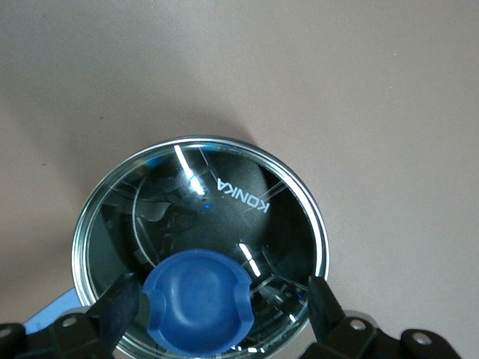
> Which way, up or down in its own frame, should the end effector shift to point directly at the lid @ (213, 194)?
up
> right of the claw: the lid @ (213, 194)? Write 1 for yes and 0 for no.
0
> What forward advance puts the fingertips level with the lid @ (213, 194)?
about 2.6 in
